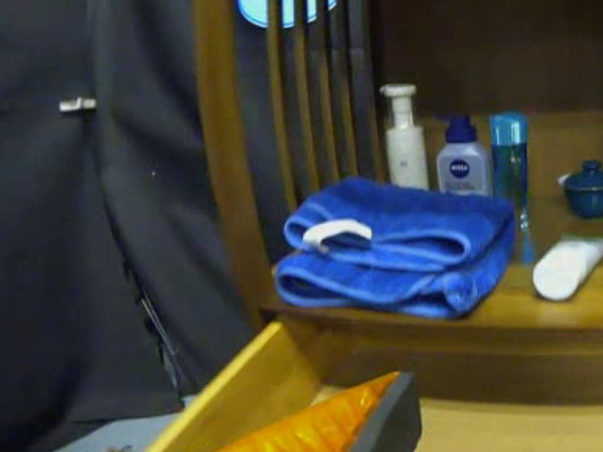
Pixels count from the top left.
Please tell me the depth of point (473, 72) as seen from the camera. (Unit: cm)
approximately 60.2 centimetres
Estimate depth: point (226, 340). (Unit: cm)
approximately 142.1 centimetres
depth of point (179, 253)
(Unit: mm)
approximately 1381 millimetres
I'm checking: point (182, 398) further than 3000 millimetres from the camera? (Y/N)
N
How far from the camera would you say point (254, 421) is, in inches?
approximately 15.4 inches
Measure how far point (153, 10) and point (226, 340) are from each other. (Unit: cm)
approximately 99.7 centimetres
